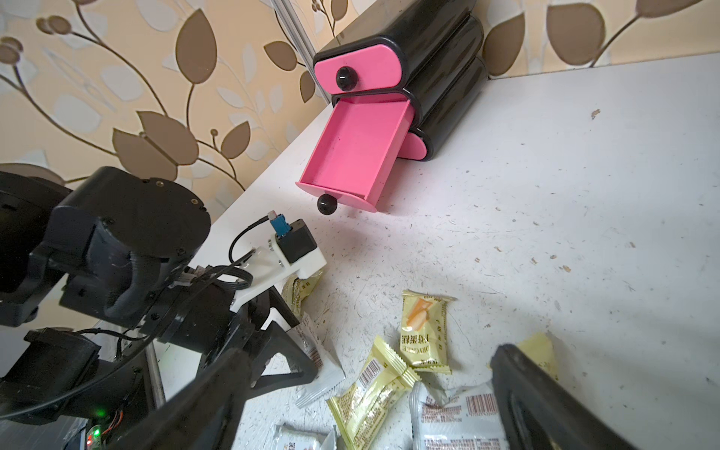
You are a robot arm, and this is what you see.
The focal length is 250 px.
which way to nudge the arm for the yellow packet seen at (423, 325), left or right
Hmm, right.

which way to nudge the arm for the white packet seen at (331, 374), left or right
Hmm, left.

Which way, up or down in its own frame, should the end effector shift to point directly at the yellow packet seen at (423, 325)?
Move the gripper down.

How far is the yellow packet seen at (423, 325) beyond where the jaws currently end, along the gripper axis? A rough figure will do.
I'd say 11 centimeters.

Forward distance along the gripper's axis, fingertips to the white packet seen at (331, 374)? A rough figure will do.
It's 11 centimeters.

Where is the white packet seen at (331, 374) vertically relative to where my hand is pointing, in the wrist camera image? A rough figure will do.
Approximately 17 centimeters down.

